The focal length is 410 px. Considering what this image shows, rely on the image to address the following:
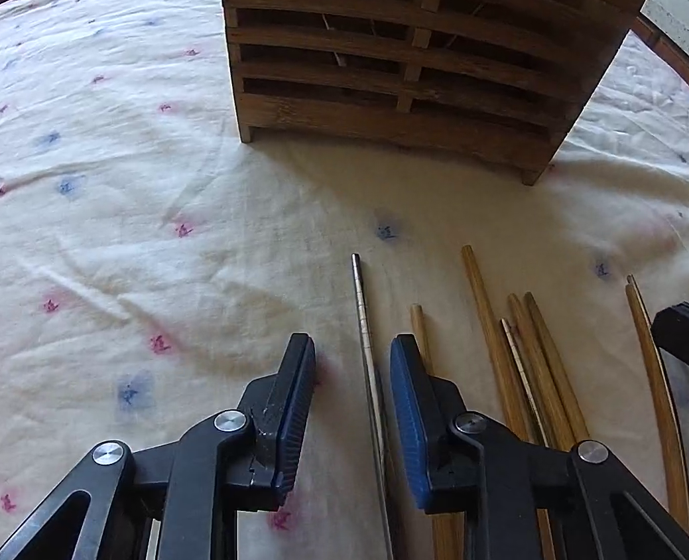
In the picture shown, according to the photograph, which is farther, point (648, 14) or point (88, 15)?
point (648, 14)

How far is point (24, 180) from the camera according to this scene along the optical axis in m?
0.147

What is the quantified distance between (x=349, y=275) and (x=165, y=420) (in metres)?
0.079

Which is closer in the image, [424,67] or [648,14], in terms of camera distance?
[424,67]

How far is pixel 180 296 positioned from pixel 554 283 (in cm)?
14.3

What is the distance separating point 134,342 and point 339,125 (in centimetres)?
11.6

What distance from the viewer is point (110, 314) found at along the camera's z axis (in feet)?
0.413

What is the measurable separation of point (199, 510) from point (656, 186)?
268mm

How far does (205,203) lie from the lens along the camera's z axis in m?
0.152

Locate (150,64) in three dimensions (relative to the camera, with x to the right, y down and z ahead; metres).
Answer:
(-0.113, -0.121, 0.192)

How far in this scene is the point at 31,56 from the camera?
0.195m

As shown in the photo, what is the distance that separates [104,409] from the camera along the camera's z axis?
0.111m

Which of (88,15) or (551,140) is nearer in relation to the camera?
(551,140)

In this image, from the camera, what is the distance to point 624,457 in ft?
0.391

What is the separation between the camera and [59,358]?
4.55 inches

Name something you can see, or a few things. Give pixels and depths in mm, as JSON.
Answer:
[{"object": "worktop", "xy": [70, 206], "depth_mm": 144}, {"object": "metal chopstick", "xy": [365, 332], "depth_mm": 133}, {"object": "slatted wooden utensil holder", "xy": [402, 27], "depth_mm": 121}, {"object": "wooden chopsticks", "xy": [528, 359], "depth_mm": 136}]

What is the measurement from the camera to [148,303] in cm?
13.0

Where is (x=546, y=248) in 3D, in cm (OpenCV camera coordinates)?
(8.6, -1.2, 16.0)
